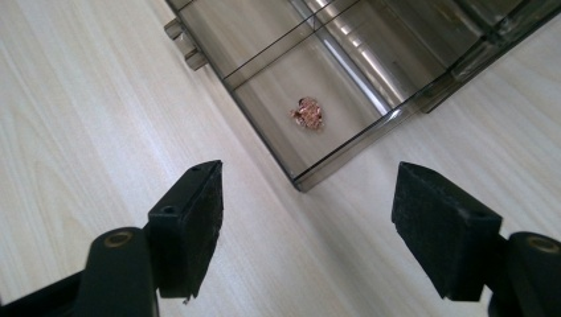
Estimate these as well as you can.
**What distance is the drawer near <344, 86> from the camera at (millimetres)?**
roughly 179 millimetres

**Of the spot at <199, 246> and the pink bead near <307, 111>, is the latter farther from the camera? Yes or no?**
yes

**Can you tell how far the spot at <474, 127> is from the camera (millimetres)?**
roughly 169 millimetres

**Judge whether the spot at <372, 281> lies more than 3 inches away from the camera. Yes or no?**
yes

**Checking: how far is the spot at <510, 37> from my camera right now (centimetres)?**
roughly 10.0 centimetres

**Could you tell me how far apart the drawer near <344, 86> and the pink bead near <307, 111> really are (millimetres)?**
roughly 29 millimetres

